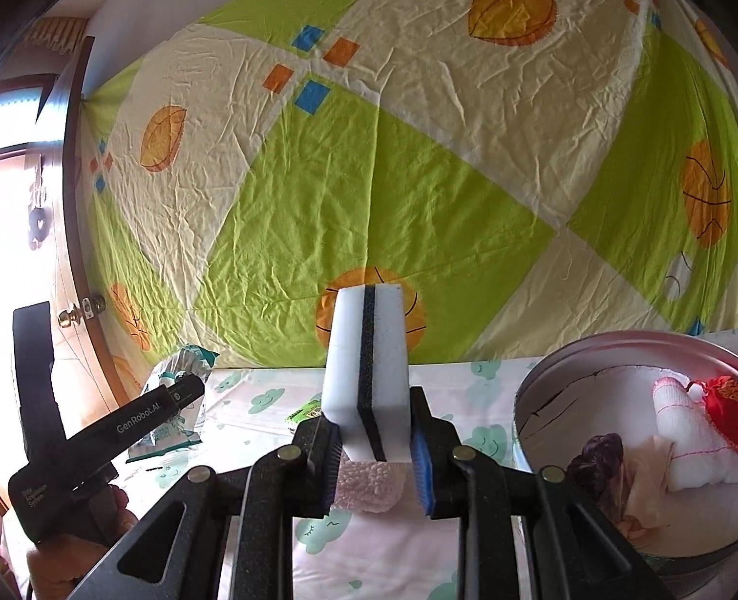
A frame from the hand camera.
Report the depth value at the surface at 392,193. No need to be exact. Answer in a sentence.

Measured from the camera, the surface at 392,193 is 32cm away.

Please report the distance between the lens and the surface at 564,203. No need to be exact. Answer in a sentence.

The camera's distance to the surface at 564,203 comes out to 27cm.

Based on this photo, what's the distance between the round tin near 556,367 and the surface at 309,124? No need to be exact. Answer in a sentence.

The Euclidean distance from the round tin near 556,367 to the surface at 309,124 measures 38cm.

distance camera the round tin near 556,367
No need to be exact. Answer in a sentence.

Along the camera's viewing axis, the round tin near 556,367 is 24cm out.

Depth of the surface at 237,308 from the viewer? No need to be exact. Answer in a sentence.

In this image, the depth of the surface at 237,308 is roughly 43cm.

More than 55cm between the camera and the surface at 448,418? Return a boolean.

False

